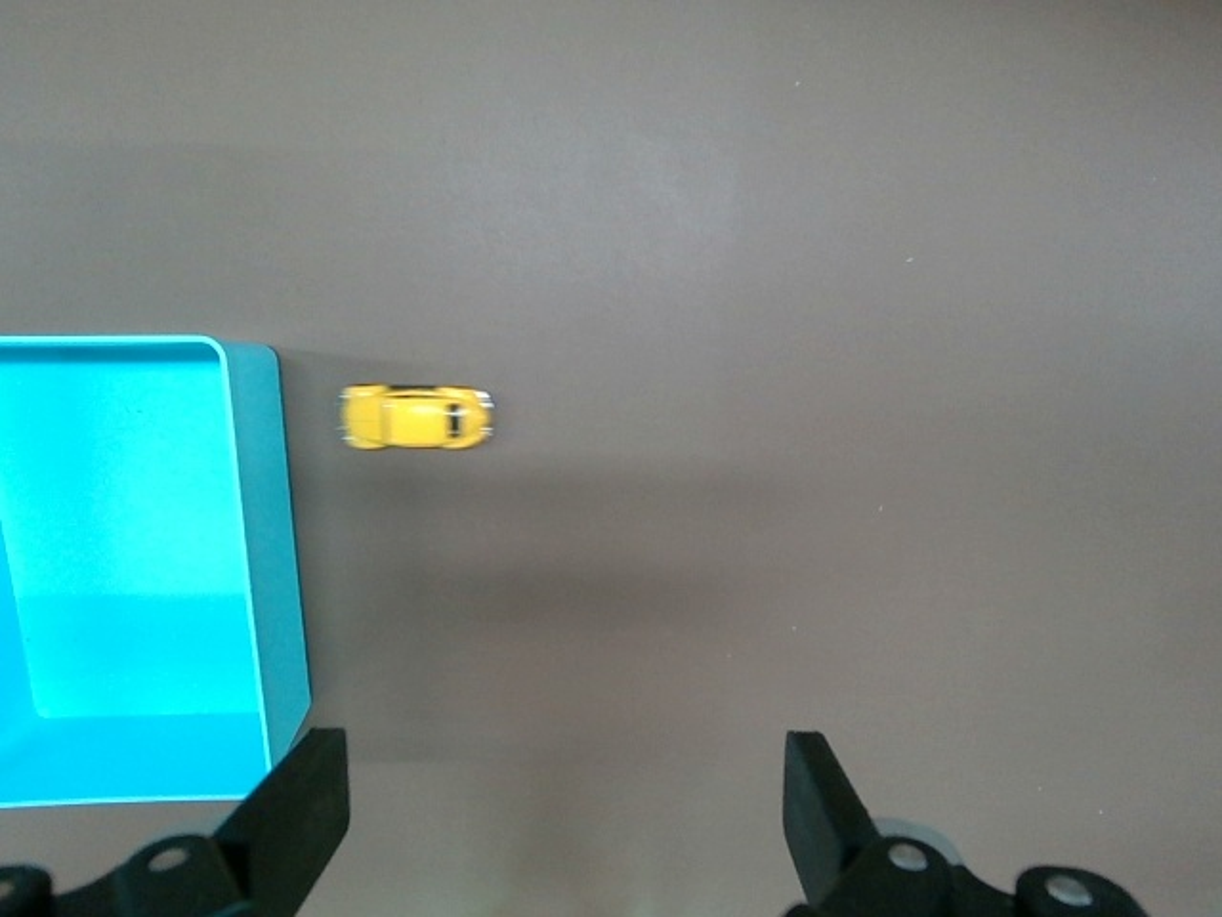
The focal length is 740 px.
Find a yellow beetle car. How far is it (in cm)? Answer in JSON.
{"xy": [384, 415], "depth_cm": 54.3}
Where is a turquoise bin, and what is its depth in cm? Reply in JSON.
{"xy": [155, 679], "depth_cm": 60.5}
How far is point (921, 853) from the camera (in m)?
0.103
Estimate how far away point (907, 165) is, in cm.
53.5
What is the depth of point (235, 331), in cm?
54.6
